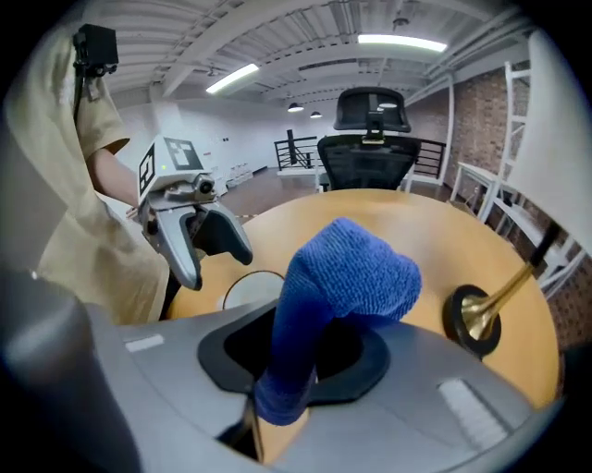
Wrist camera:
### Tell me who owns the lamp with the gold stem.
I can't tell who owns the lamp from the photo.

### Estimate the camera's range to the blue cloth at (348, 272). [centimetres]
6.9

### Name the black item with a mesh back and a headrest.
An office chair

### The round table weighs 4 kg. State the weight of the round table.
The round table weighs 4 kg.

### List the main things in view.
A blue cloth, a round wooden table, a black office chair, a lamp, grippers, a person's arm and white shelving are in view.

